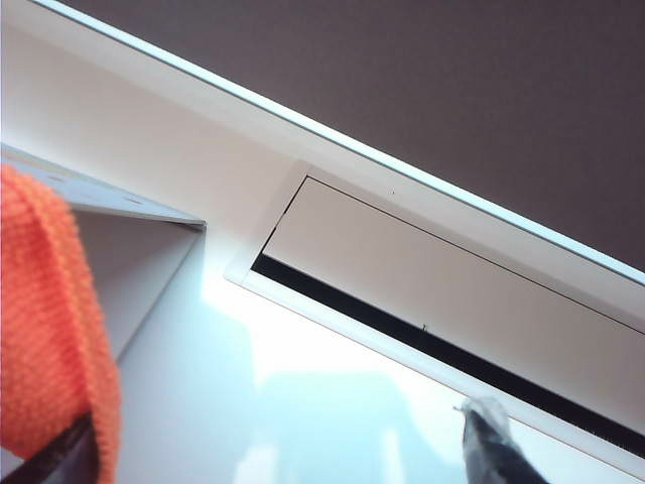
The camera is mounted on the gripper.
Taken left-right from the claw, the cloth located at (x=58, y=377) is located 0.042 m to the left.
